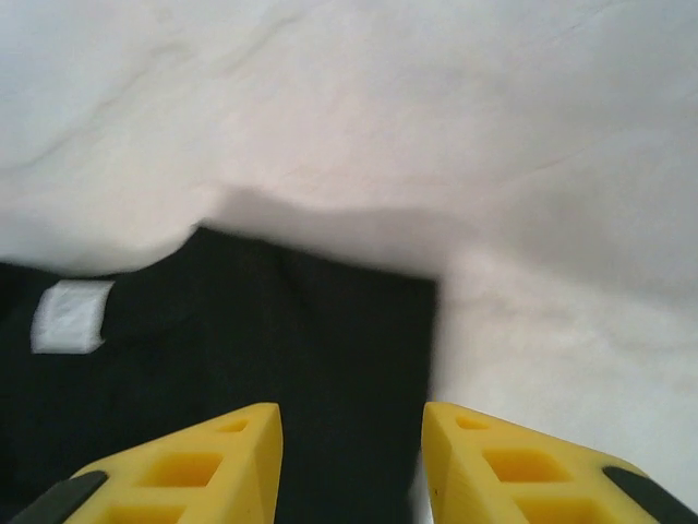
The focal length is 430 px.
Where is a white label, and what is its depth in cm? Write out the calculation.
Position in the image: (69, 316)
Opposite edges: (71, 281), (71, 353)
Size in pixels = 353 - 281 = 72 px
Real size ≈ 3.1 cm
Depth = focal length * real size / size in pixels = 430 * 3.1 / 72 = 18.5 cm
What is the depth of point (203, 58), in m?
0.172
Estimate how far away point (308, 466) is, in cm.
15.4
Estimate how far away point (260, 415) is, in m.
0.082
